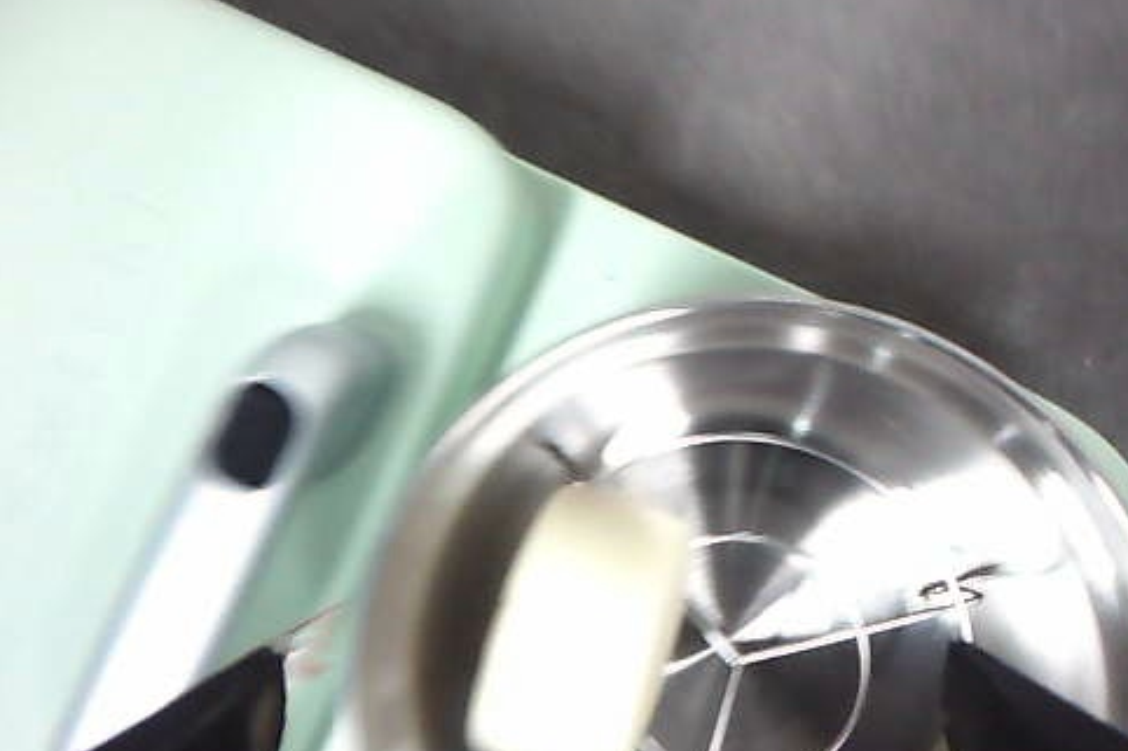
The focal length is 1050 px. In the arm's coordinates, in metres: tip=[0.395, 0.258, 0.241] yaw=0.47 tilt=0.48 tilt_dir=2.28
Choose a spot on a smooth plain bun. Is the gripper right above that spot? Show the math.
Smooth plain bun: pixel (576, 637)
Going straight down, the gripper lands at: (668, 617)
Error right in the image ≈ -0.018 m
Error up in the image ≈ -0.004 m
Image right, in the arm's axes = (cos(yaw), sin(yaw)) = (cos(0.47), sin(0.47)) = (0.892, 0.453)
Image up, in the arm's axes = (-sin(yaw), cos(yaw)) = (-0.453, 0.892)
Move = error right × image right + error up × image up = -0.018 × (0.892, 0.453) + (-0.004) × (-0.453, 0.892) = (-0.014, -0.012) m
New position = tip + move = (0.395, 0.258) + (-0.014, -0.012) = (0.381, 0.246) m
Length of the move = √((-0.014)² + (-0.012)²) = 0.018 m
Lined up (within 0.02 m)? 0.018 < 0.02, so yes
